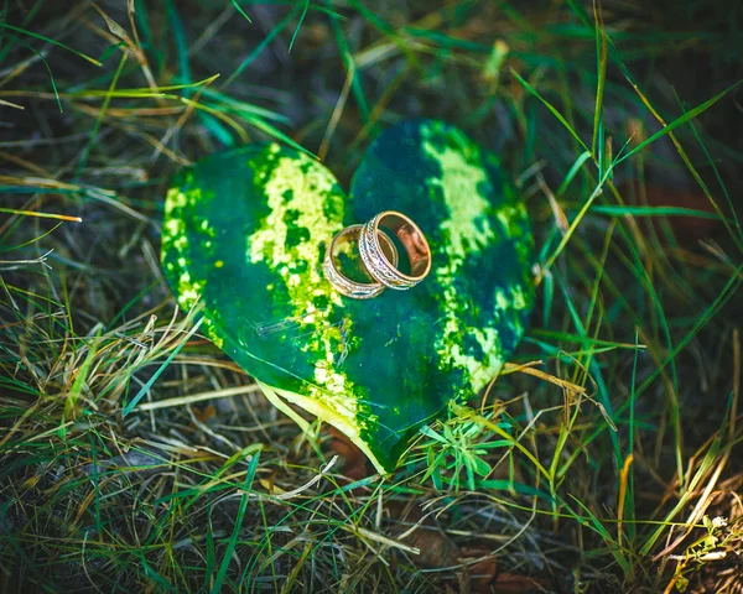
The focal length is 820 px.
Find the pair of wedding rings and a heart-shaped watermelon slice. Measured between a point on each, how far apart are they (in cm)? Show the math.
Pair of wedding rings: at (380, 256), depth ≈ 21.2 cm
Heart-shaped watermelon slice: at (326, 332), depth ≈ 22.3 cm
Gap across the image ≈ 2.5 cm
Depth gap = 22.3 - 21.2 = 1.1 cm
Total distance = √(gap across the image² + depth gap²) = √(2.5² + 1.1²) = 2.7 cm
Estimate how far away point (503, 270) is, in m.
0.245
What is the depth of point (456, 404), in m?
0.232
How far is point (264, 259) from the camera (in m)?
0.229
